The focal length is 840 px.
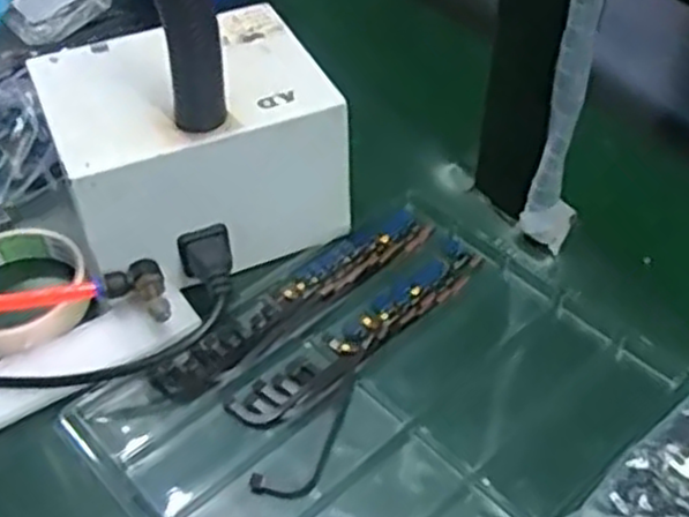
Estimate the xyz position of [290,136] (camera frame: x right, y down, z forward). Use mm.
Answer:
(-30, -68, 473)

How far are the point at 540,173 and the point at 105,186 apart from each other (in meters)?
0.249

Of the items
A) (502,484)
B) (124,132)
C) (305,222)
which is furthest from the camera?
(305,222)

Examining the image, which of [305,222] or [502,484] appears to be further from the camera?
[305,222]

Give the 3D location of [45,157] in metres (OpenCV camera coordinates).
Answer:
(-0.205, -0.069, 0.579)

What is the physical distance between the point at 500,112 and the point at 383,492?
0.238 metres

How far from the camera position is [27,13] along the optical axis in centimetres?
76.6

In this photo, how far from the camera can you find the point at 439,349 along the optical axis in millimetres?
473

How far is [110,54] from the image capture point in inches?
20.10

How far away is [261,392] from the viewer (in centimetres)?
45.4

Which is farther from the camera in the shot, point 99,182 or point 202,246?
point 202,246

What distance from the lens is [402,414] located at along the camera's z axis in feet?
1.443

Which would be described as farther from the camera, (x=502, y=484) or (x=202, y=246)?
(x=202, y=246)

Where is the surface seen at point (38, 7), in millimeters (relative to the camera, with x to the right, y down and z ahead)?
(-279, -229, 770)

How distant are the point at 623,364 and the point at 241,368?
21.1 cm

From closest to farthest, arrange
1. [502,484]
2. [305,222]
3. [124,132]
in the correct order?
1. [502,484]
2. [124,132]
3. [305,222]

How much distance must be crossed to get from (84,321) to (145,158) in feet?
0.367

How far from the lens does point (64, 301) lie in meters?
0.475

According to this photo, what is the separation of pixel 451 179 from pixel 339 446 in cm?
22.6

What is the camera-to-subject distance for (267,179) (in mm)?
486

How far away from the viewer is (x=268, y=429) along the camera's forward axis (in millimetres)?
435

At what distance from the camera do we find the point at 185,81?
44.4 cm

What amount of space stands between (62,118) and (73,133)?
1.9cm
